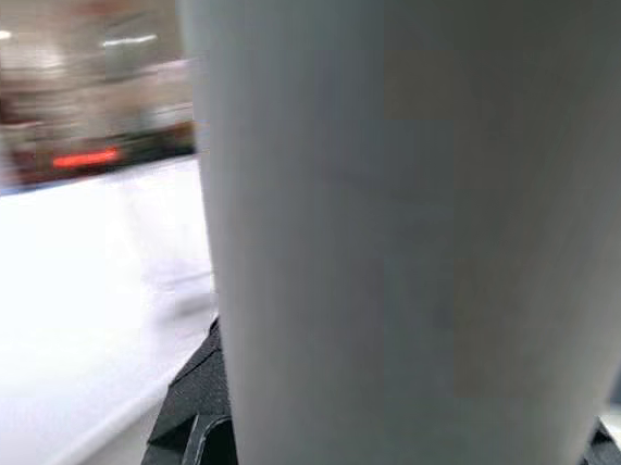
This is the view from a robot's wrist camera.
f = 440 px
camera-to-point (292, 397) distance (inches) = 2.2
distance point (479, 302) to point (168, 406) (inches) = 2.1
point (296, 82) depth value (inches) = 1.7
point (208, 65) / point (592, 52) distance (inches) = 1.5
